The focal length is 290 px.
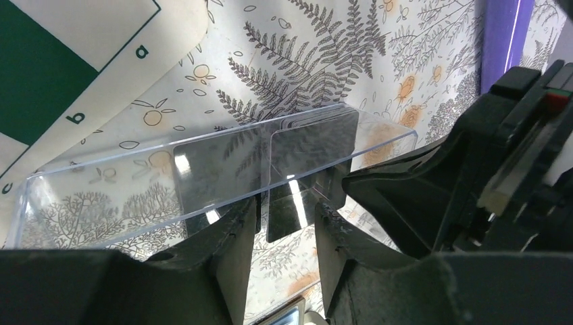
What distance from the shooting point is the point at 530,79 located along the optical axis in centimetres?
10.6

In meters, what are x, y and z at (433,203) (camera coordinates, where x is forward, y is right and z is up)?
(0.140, 0.070, -0.018)

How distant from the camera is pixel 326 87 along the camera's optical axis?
0.659 ft

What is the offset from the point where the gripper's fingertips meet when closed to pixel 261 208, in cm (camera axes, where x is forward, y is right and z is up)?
(4.6, -1.6, -1.0)

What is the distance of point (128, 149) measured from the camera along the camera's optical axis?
0.143m

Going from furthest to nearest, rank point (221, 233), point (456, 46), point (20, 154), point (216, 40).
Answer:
point (456, 46) → point (216, 40) → point (20, 154) → point (221, 233)

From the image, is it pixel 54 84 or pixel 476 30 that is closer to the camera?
pixel 54 84

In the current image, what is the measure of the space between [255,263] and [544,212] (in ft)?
0.667

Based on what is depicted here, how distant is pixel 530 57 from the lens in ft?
1.268

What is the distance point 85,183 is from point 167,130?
0.045m

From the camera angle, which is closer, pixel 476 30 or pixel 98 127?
pixel 98 127

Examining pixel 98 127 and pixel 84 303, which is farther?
pixel 98 127

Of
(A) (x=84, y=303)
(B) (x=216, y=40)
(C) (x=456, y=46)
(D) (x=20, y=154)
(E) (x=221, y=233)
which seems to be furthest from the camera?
(C) (x=456, y=46)

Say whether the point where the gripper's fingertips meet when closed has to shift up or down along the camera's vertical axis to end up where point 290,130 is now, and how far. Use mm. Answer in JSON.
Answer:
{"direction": "up", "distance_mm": 41}

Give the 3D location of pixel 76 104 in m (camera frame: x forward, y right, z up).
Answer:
(0.120, -0.089, 0.026)

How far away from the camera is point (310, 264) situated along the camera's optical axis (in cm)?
29.7

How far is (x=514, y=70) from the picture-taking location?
0.370 ft

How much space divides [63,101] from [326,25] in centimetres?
14.2

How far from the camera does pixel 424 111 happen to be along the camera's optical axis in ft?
0.954

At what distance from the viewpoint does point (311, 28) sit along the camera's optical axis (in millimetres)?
173

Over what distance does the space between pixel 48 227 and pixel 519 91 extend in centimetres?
20.7

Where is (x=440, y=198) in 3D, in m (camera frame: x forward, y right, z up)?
(0.132, 0.070, -0.015)

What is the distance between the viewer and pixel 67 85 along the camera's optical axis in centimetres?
11.5

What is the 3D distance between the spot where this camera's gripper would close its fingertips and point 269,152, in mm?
31

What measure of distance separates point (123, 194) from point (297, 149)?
9.6cm

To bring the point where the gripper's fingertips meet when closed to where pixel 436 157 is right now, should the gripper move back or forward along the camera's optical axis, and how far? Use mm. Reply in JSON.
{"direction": "back", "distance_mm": 36}

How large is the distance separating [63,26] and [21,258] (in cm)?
10.9
